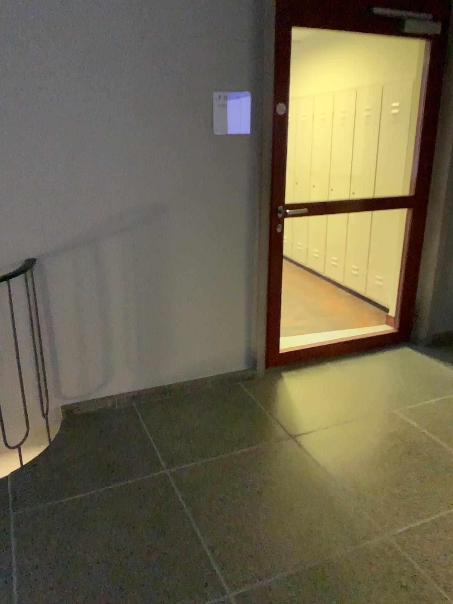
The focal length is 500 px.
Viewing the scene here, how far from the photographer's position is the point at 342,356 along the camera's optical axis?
3.51 m

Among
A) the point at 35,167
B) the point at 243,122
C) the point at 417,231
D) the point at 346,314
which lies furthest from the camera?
the point at 346,314

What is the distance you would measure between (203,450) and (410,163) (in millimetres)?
2337

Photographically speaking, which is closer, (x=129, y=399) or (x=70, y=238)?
(x=70, y=238)

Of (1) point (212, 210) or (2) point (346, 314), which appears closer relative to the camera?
(1) point (212, 210)

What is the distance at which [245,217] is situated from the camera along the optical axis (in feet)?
9.53

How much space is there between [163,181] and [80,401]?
1312 millimetres

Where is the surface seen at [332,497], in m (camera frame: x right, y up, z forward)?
(0.46, -0.87, 2.14)

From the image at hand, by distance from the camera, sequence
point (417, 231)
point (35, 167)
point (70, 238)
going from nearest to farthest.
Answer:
point (35, 167) < point (70, 238) < point (417, 231)

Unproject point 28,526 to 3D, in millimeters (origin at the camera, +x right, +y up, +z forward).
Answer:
(-791, -926, 2004)

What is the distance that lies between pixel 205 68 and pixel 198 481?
79.8 inches

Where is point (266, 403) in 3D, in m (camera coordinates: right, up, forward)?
(0.24, -0.63, 2.92)

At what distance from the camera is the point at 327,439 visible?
2.56m

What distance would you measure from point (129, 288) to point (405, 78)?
9.02 ft

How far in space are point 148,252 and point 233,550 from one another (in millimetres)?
1528

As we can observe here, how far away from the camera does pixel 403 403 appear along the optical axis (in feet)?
9.48

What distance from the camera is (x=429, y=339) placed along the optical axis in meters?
3.66

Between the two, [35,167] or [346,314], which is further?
[346,314]

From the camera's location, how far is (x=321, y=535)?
6.37ft

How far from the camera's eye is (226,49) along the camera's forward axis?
8.46ft

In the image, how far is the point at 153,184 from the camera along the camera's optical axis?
263 centimetres

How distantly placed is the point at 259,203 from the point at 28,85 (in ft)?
4.32

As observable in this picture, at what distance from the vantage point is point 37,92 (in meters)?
2.29
